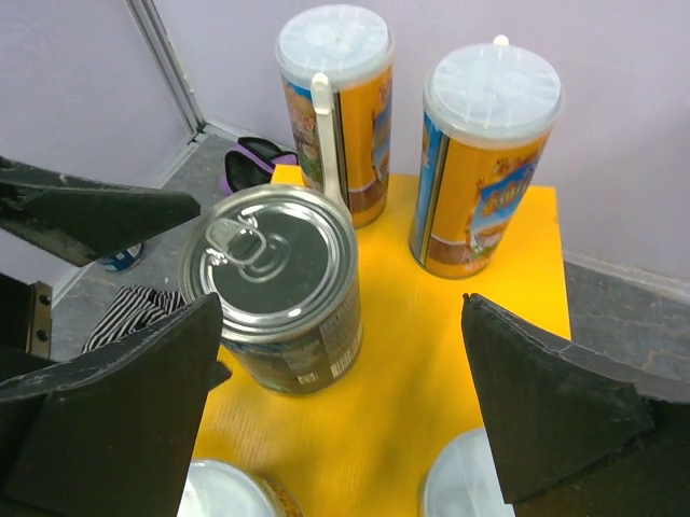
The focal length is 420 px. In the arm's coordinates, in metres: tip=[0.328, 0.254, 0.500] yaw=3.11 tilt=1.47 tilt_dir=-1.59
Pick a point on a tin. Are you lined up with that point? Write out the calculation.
Tin: pixel (274, 248)
Going straight down, the gripper lands at: (356, 408)
Error right in the picture ~ -0.035 m
Error up in the picture ~ 0.049 m
Picture right, in the arm's axes = (cos(yaw), sin(yaw)) = (cos(3.11), sin(3.11)) = (-1.000, 0.032)
Picture up, in the arm's axes = (-sin(yaw), cos(yaw)) = (-0.032, -1.000)
Move = error right * picture right + error up * picture up = -0.035 * (-1.000, 0.032) + 0.049 * (-0.032, -1.000) = (0.033, -0.050) m
Goal = tip + move = (0.328, 0.254) + (0.033, -0.050) = (0.361, 0.204) m
Length of the move = sqrt(0.033**2 + (-0.050)**2) = 0.060 m
Lined up (within 0.02 m)? 0.060 >= 0.02, so no
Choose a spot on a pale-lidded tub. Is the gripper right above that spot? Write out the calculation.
Pale-lidded tub: pixel (492, 96)
Going straight down, the gripper lands at: (356, 408)
Error right in the picture ~ 0.072 m
Error up in the picture ~ 0.103 m
Picture right, in the arm's axes = (cos(yaw), sin(yaw)) = (cos(3.11), sin(3.11)) = (-1.000, 0.032)
Picture up, in the arm's axes = (-sin(yaw), cos(yaw)) = (-0.032, -1.000)
Move = error right * picture right + error up * picture up = 0.072 * (-1.000, 0.032) + 0.103 * (-0.032, -1.000) = (-0.075, -0.101) m
Goal = tip + move = (0.328, 0.254) + (-0.075, -0.101) = (0.253, 0.153) m
Length of the move = sqrt((-0.075)**2 + (-0.101)**2) = 0.126 m
Lined up (within 0.02 m)? 0.126 >= 0.02, so no
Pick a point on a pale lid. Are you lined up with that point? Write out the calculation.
Pale lid: pixel (343, 42)
Going straight down, the gripper lands at: (356, 408)
Error right in the picture ~ 0.001 m
Error up in the picture ~ 0.153 m
Picture right, in the arm's axes = (cos(yaw), sin(yaw)) = (cos(3.11), sin(3.11)) = (-1.000, 0.032)
Picture up, in the arm's axes = (-sin(yaw), cos(yaw)) = (-0.032, -1.000)
Move = error right * picture right + error up * picture up = 0.001 * (-1.000, 0.032) + 0.153 * (-0.032, -1.000) = (-0.006, -0.153) m
Goal = tip + move = (0.328, 0.254) + (-0.006, -0.153) = (0.322, 0.101) m
Length of the move = sqrt((-0.006)**2 + (-0.153)**2) = 0.153 m
Lined up (within 0.02 m)? 0.153 >= 0.02, so no
